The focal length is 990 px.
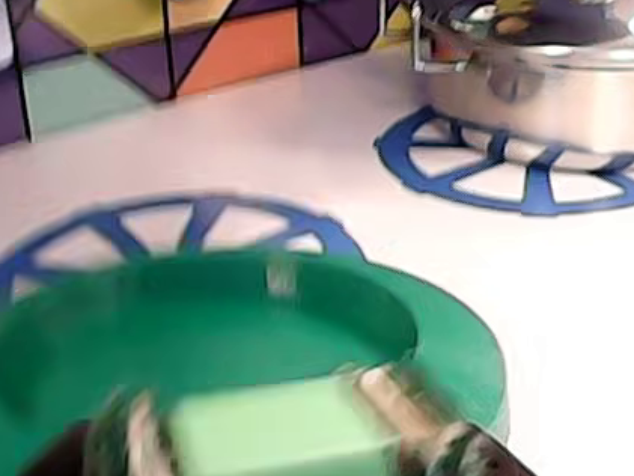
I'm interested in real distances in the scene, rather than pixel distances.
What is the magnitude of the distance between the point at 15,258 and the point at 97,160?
6.9cm

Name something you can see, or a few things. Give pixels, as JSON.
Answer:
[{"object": "silver pot", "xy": [585, 47]}, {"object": "desk", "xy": [606, 339]}, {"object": "lid", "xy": [48, 356]}]

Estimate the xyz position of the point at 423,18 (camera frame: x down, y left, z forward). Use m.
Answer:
(-0.071, -0.035, 0.319)

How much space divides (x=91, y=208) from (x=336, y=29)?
0.154 metres

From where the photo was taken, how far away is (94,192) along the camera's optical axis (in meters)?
0.308

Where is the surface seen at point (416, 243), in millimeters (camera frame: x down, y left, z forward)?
(1, -27, 269)

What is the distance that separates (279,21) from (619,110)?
152 millimetres

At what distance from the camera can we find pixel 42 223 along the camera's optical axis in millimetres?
289

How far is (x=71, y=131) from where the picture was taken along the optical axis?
0.351 meters

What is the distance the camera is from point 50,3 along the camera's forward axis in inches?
12.90

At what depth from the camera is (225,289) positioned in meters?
0.223

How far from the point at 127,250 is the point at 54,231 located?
0.027m

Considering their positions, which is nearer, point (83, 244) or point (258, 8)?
point (83, 244)

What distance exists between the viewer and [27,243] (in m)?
0.278

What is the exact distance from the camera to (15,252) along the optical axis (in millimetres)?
273

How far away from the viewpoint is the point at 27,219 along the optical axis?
29.3 cm
